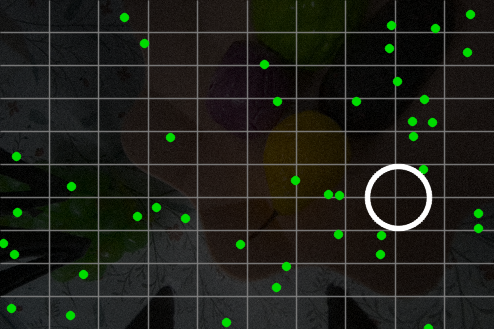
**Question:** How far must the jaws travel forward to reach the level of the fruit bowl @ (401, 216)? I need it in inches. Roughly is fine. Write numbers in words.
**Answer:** two inches

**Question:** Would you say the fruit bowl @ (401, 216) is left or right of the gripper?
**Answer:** right

